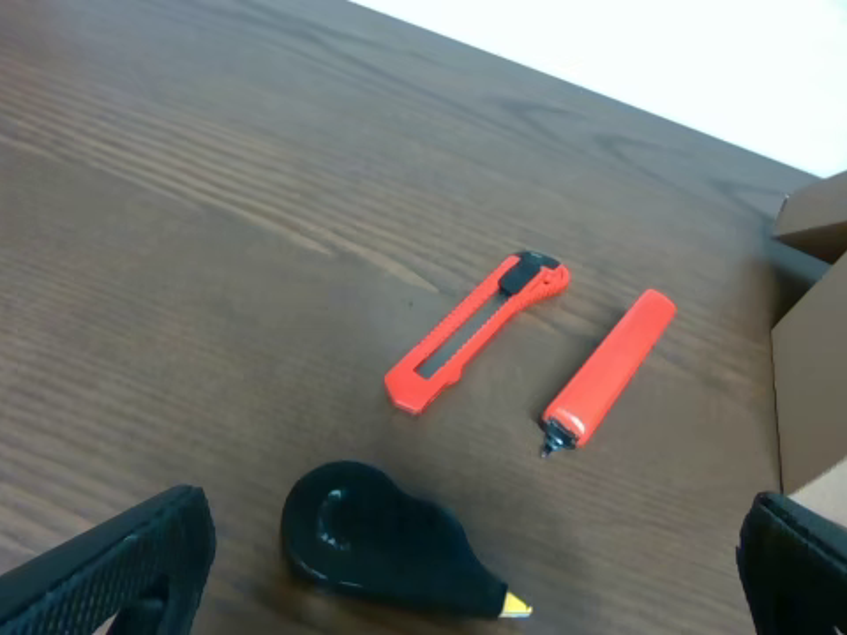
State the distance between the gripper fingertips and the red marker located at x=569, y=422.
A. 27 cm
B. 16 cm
B.
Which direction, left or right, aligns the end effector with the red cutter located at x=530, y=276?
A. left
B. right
B.
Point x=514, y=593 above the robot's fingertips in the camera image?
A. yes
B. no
B.
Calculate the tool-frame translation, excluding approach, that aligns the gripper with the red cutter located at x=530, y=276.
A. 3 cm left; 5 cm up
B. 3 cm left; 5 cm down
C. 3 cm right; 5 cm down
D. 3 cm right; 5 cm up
C.
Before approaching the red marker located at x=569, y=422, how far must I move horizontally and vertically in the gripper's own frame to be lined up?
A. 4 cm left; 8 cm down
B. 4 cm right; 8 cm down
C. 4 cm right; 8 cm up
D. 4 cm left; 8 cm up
B.
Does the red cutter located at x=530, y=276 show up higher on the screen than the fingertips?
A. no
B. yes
B.
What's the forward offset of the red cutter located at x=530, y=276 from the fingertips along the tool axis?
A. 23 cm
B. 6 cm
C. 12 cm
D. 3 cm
A.
